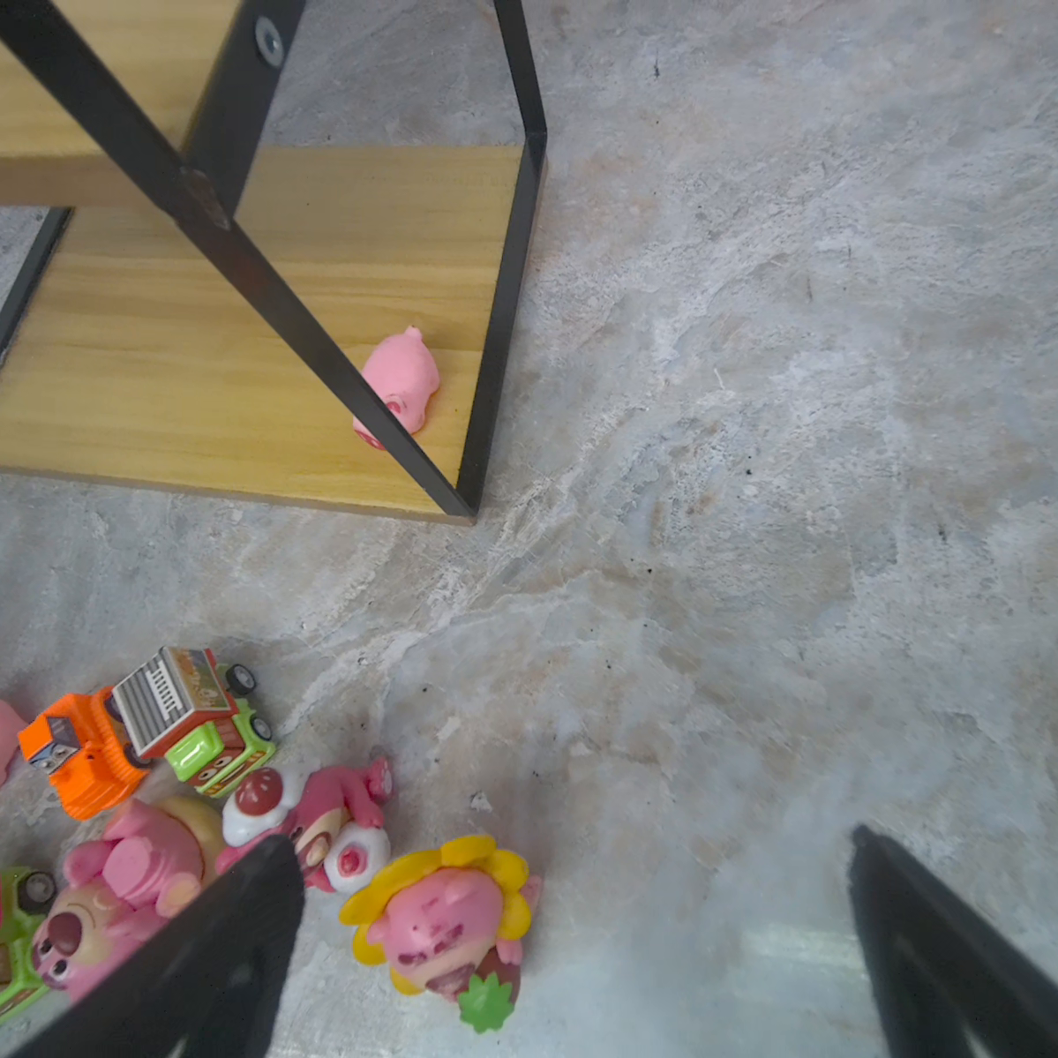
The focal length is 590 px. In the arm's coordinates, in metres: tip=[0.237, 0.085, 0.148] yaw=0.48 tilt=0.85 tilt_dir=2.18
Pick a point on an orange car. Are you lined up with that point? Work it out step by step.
Orange car: at (77, 744)
Spot straight below the gripper: (624, 813)
Offset right in the image ≈ -0.213 m
Offset up in the image ≈ 0.025 m
Image right, in the arm's axes = (cos(yaw), sin(yaw)) = (cos(0.48), sin(0.48)) = (0.887, 0.462)
Image up, in the arm's axes = (-sin(yaw), cos(yaw)) = (-0.462, 0.887)
Move = offset right · image right + offset up · image up = -0.213 · (0.887, 0.462) + 0.025 · (-0.462, 0.887) = (-0.200, -0.076) m
Goal = tip + move = (0.237, 0.085) + (-0.200, -0.076) = (0.037, 0.009) m
Length of the move = √((-0.200)² + (-0.076)²) = 0.214 m
Lined up (within 0.02 m)? 0.214 ≥ 0.02, so no
